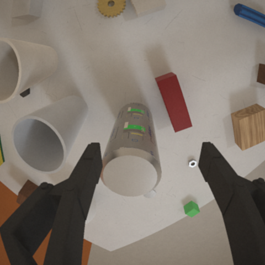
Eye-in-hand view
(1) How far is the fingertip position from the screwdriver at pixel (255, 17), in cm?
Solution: 24.0 cm
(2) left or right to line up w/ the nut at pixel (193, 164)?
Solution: right
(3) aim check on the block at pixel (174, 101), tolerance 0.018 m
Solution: nope
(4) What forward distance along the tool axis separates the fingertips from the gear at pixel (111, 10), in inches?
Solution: 5.0 in
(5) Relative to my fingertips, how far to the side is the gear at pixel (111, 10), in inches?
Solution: left 1.8 in
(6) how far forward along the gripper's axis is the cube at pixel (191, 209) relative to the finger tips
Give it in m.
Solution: 0.114 m
